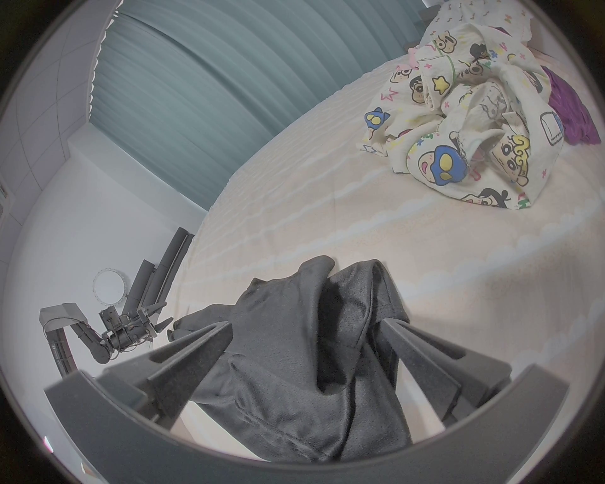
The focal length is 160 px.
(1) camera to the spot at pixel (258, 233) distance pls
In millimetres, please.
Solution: 336 millimetres.
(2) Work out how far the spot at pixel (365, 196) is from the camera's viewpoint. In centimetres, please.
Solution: 19.2 centimetres.
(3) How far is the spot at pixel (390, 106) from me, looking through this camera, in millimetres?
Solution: 155 millimetres.
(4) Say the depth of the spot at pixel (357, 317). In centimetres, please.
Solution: 11.9 centimetres.
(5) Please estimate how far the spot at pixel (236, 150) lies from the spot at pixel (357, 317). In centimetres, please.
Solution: 185.2 centimetres.
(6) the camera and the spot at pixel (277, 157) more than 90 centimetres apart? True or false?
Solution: False.
